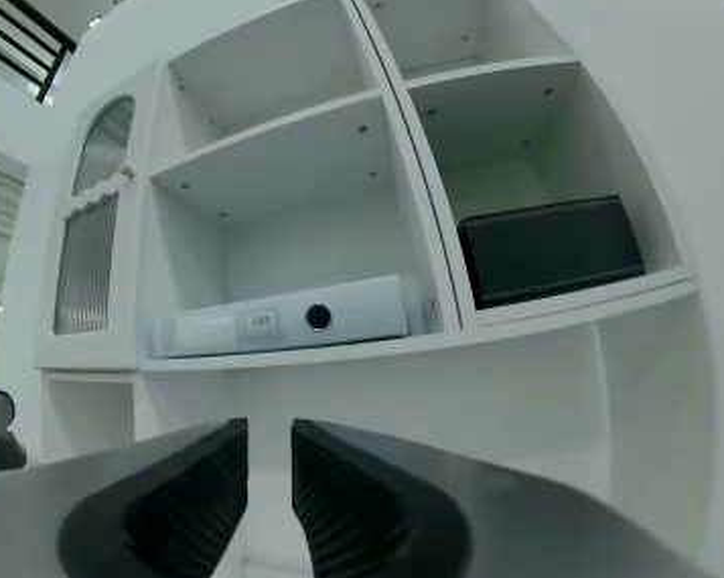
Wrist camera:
Q1. In this image, is the spot at (x=161, y=248) over 200mm away from the camera?
A1. Yes.

Q2. Distance to the spot at (x=124, y=414) exceeds distance to the spot at (x=362, y=284) by how much? Use a full sentence.
A2. The spot at (x=124, y=414) is more remote from the camera than the spot at (x=362, y=284) by 214mm.

Q3. Between the spot at (x=136, y=266) and the spot at (x=410, y=11), how far is it? Tell me briefly.
A3. Straight-line distance, the spot at (x=410, y=11) to the spot at (x=136, y=266): 701mm.

Q4. Can you tell how far the spot at (x=260, y=501) is from the camera? Use a full sentence.
A4. The z-distance from the camera to the spot at (x=260, y=501) is 512mm.

